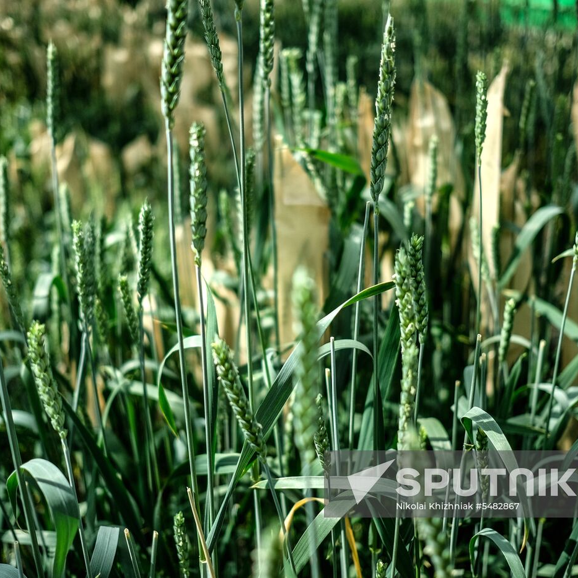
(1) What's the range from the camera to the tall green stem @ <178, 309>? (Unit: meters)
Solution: The camera is 0.592 meters from the tall green stem @ <178, 309>.
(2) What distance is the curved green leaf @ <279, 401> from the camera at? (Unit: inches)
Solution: Close to 25.2 inches.
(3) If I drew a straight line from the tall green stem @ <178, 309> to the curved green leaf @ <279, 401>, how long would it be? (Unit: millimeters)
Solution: About 100 millimeters, straight-line.
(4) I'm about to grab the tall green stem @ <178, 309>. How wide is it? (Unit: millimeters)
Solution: Somewhere near 3 millimeters.
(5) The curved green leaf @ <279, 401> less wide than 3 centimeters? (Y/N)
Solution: Y.
